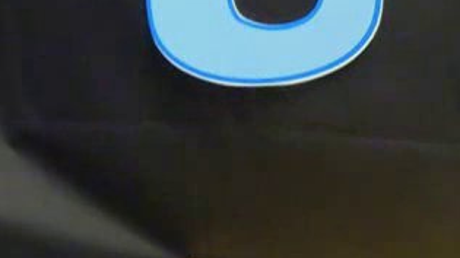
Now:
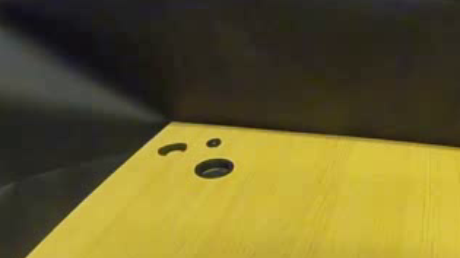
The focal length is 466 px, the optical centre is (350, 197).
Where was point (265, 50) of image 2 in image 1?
[284, 196]
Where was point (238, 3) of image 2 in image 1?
[258, 150]
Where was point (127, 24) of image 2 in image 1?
[149, 163]
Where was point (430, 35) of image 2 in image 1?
[443, 179]
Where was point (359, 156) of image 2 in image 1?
out of view
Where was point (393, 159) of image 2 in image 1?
out of view
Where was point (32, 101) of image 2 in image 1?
[53, 230]
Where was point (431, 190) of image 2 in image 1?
out of view
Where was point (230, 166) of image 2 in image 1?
out of view
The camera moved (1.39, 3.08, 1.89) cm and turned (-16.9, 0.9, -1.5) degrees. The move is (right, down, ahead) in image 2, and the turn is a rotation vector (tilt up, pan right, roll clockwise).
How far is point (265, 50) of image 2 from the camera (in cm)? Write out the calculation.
In image 1: (284, 196)
Lens distortion: too large to triangulate
Estimated depth: about 54.7 cm
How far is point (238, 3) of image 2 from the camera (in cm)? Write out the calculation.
In image 1: (258, 150)
Lens distortion: too large to triangulate
Estimated depth: about 50.2 cm
